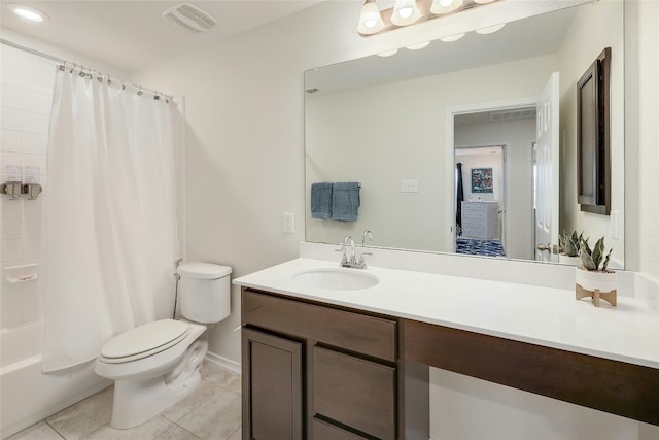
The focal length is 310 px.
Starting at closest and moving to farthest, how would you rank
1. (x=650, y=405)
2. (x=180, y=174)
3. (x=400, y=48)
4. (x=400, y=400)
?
(x=650, y=405) → (x=400, y=400) → (x=400, y=48) → (x=180, y=174)

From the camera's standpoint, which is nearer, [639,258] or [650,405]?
[650,405]

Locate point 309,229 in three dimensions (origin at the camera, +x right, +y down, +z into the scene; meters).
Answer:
(-0.12, 0.06, 1.83)

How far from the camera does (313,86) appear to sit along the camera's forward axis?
176 centimetres

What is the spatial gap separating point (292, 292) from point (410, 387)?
21.9 inches

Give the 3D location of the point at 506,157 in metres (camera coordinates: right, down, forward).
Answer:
(0.77, -0.28, 1.34)

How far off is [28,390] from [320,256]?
67.3 inches

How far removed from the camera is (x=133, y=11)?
1778mm

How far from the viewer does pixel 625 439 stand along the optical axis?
3.65 ft

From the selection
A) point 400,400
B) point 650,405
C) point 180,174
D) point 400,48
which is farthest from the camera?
point 180,174

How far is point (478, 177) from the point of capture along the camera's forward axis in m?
1.40

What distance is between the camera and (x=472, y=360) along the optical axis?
901mm

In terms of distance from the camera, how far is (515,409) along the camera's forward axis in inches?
50.9

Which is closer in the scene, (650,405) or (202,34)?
(650,405)

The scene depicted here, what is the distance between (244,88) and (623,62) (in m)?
1.88

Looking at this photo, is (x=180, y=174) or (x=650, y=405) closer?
(x=650, y=405)

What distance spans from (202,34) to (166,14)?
256 mm

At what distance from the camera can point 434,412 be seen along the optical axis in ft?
4.80

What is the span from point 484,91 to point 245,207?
151cm

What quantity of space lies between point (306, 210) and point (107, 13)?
1.64 meters

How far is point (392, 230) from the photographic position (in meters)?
1.60

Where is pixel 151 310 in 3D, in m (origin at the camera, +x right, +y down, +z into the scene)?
(-1.20, 0.61, 2.06)

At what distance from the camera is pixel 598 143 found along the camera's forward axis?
45.8 inches
